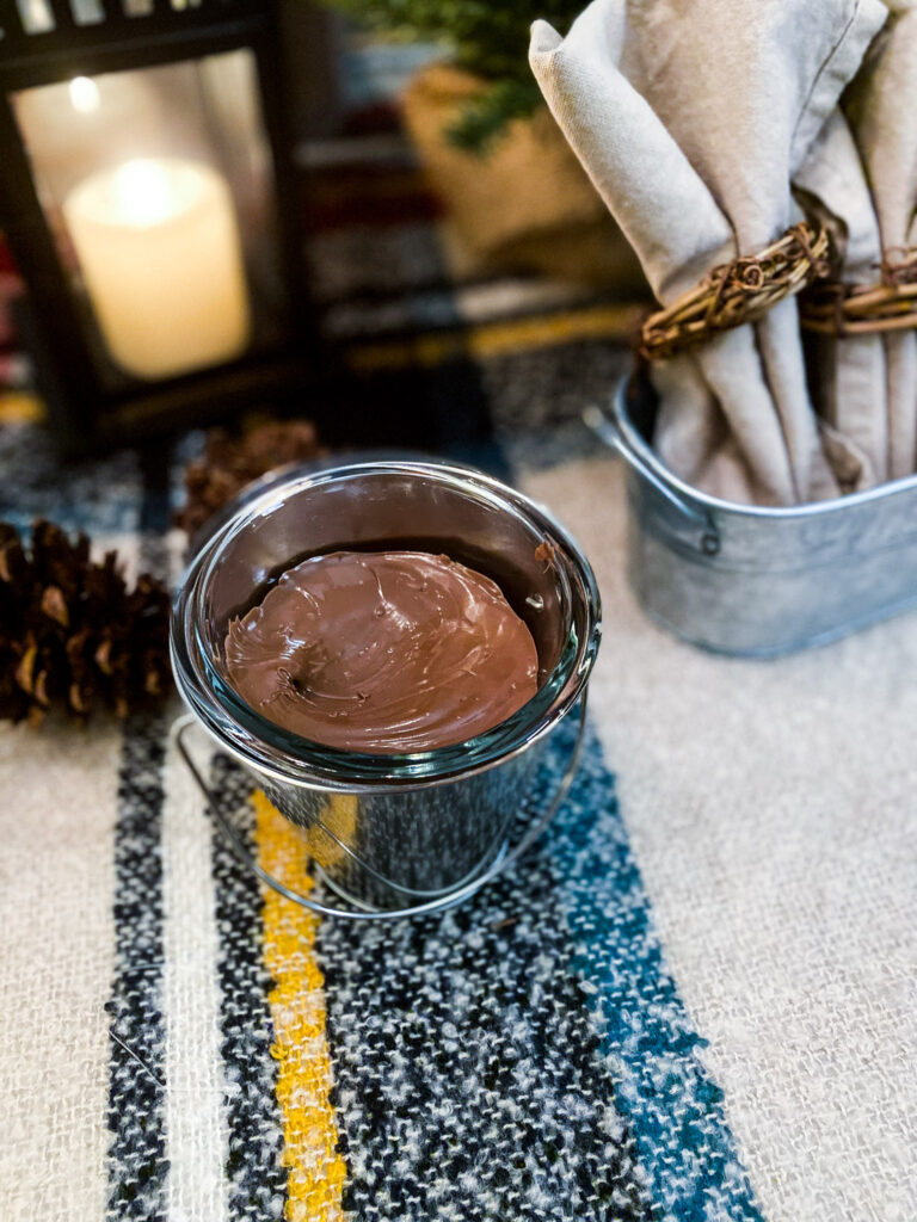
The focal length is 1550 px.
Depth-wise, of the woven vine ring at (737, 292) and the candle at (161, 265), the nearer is the woven vine ring.
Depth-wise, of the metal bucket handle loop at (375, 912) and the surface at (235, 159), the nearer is the metal bucket handle loop at (375, 912).
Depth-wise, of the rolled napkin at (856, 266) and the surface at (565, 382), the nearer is the rolled napkin at (856, 266).
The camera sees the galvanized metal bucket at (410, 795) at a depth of 419 mm.
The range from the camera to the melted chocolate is 439 mm.
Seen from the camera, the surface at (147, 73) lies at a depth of 531 mm.
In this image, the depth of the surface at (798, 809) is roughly 498 mm.
